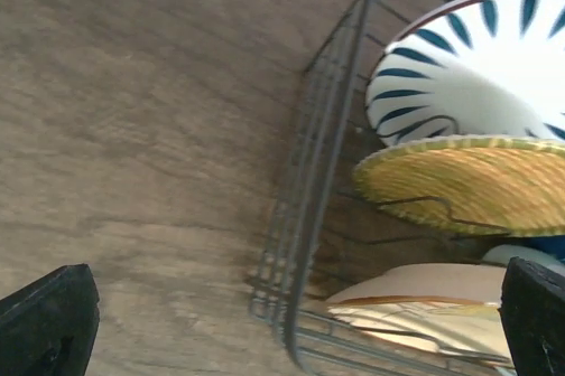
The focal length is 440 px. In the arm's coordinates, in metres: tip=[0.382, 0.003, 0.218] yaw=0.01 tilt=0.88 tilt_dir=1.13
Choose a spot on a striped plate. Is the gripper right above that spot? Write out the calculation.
Striped plate: at (544, 63)
Where the gripper would land: (144, 286)
Error right in the image: about 0.226 m
Error up in the image: about 0.141 m
Image right, in the arm's axes = (cos(yaw), sin(yaw)) = (cos(0.01), sin(0.01)) = (1.000, 0.010)
Image up, in the arm's axes = (-sin(yaw), cos(yaw)) = (-0.010, 1.000)
Move = error right * image right + error up * image up = 0.226 * (1.000, 0.010) + 0.141 * (-0.010, 1.000) = (0.225, 0.143) m
Goal = tip + move = (0.382, 0.003) + (0.225, 0.143) = (0.607, 0.146) m
Distance to move = sqrt(0.225^2 + 0.143^2) = 0.267 m
Lined up (within 0.02 m)? 0.267 >= 0.02, so no
